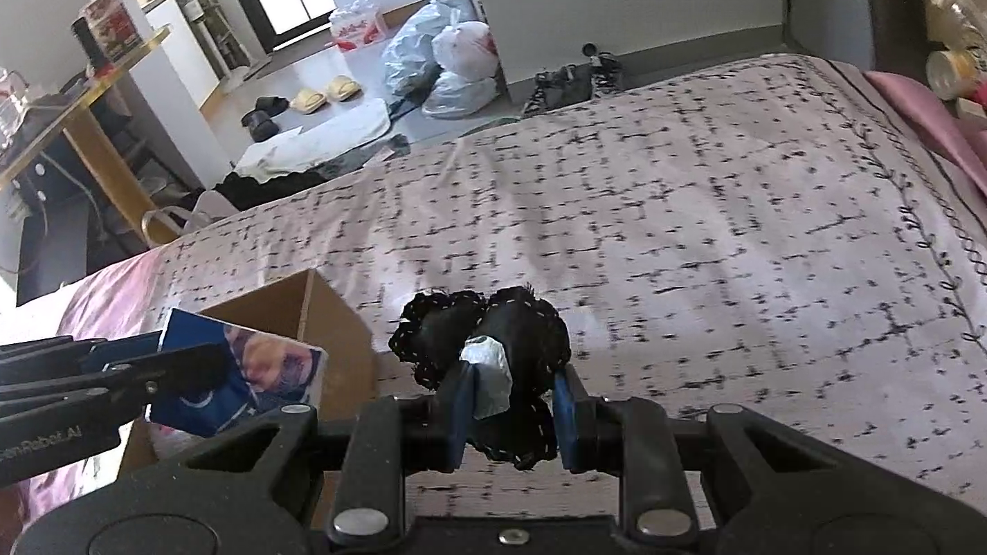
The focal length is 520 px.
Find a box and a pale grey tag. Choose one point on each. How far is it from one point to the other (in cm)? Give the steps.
Box: at (320, 320), depth ≈ 31.3 cm
Pale grey tag: at (486, 368), depth ≈ 13.5 cm
Gap across the image ≈ 11.7 cm
Depth gap = 31.3 - 13.5 = 17.8 cm
Distance = √(gap across the image² + depth gap²) = √(11.7² + 17.8²) = 21.3 cm
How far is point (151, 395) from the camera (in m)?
0.145
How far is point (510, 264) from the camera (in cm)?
42.5
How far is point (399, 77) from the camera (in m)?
1.596
